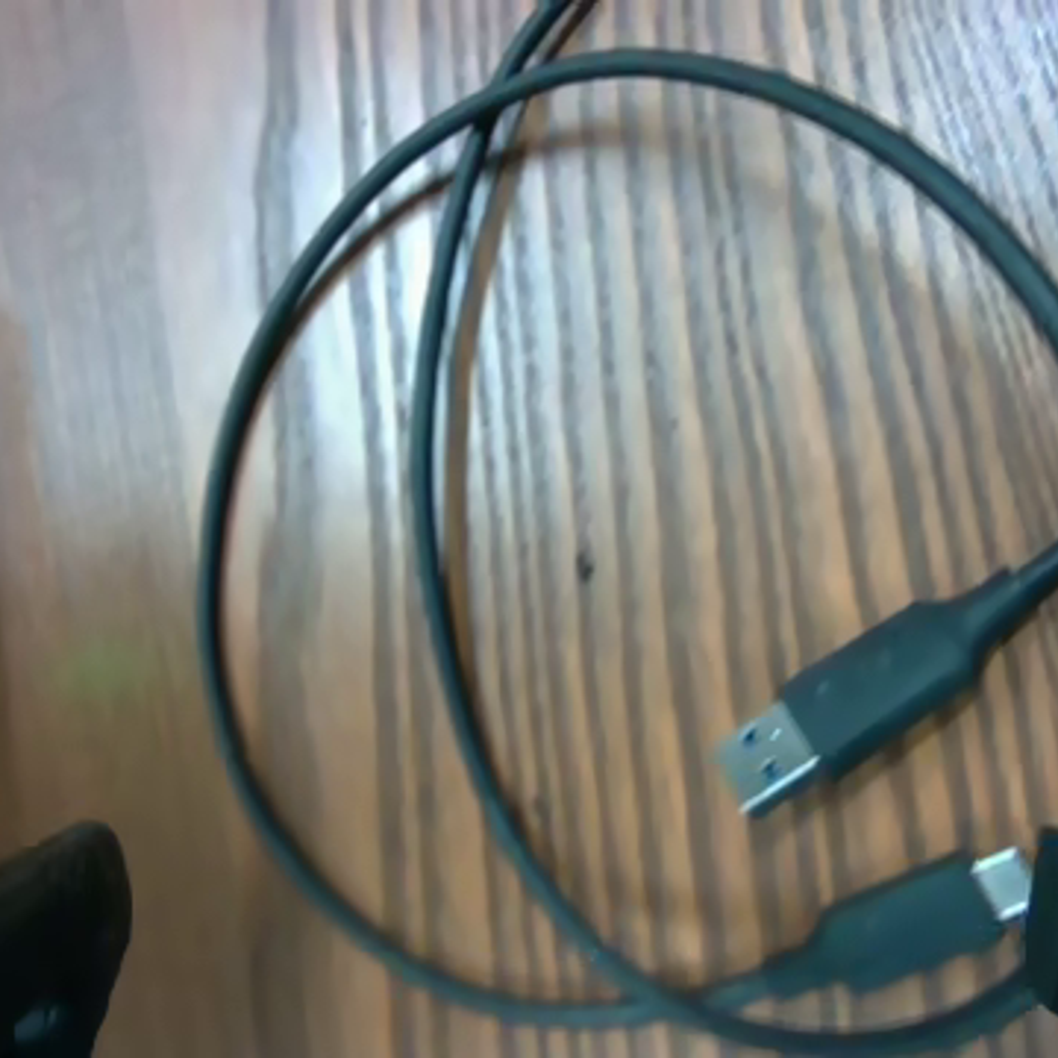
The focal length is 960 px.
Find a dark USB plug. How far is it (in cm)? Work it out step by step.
Location: (891, 677)
Edge pixels: (730, 781), (1012, 600)
Size in pixels = √((1012 - 730)² + (781 - 600)²) = 335 px
Physical size ≈ 4.6 cm
Distance from the camera = focal length · physical size / size in pixels = 960 · 4.6 / 335 = 13.2 cm
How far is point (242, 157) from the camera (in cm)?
19.2
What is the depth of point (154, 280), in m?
0.200
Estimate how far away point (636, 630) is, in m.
0.155
